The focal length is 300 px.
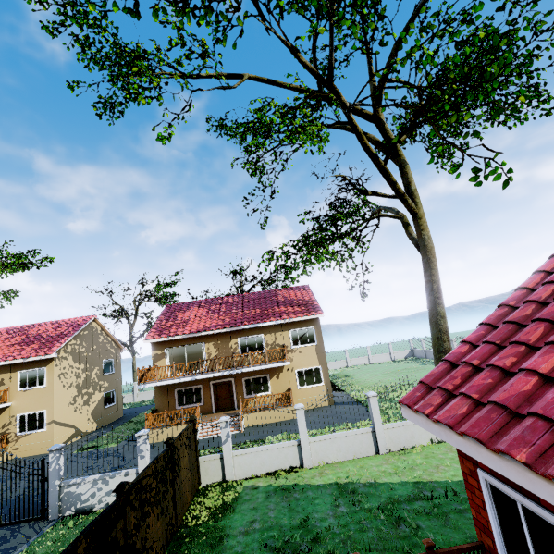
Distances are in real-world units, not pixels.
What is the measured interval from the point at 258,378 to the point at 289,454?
1041 centimetres

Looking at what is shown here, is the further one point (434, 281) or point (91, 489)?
point (434, 281)

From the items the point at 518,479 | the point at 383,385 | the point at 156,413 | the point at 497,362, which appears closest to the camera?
the point at 518,479

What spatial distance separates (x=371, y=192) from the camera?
20.0 metres

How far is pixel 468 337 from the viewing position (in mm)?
5031

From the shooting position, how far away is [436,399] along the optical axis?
420 cm

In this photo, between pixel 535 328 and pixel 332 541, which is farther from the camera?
pixel 332 541

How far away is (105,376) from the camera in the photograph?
28628 millimetres

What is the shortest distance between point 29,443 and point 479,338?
2845 cm

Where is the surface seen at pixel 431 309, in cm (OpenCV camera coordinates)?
(981, 207, 1857)

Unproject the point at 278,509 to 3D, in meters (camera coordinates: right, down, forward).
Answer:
(0.06, 7.19, 9.07)

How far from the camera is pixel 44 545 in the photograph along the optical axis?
927cm

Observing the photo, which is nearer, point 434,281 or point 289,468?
point 289,468

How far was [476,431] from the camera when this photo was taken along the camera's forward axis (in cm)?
311

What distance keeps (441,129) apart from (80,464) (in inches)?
1306

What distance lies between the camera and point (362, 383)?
90.1 ft

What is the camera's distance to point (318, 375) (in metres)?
22.3

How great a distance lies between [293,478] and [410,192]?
18.0 metres

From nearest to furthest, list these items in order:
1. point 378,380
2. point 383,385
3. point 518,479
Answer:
point 518,479 → point 383,385 → point 378,380

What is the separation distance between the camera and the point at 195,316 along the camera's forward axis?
80.9ft

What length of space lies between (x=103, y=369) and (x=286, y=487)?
2467 centimetres

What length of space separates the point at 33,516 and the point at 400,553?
1346cm

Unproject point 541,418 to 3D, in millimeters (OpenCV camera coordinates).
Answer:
(2458, 1316, 2689)
